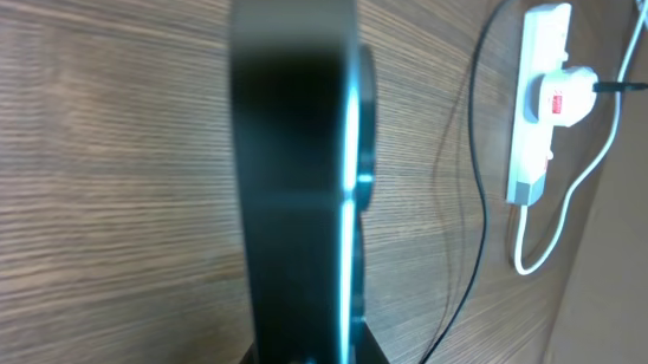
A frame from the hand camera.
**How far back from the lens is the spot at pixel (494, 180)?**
Around 40.2cm.

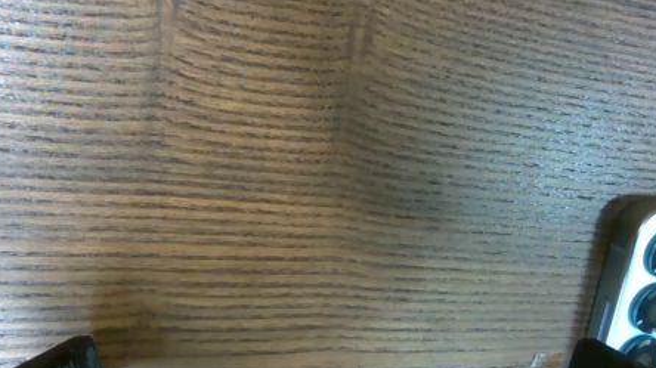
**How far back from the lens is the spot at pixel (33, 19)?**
Around 8.2cm.

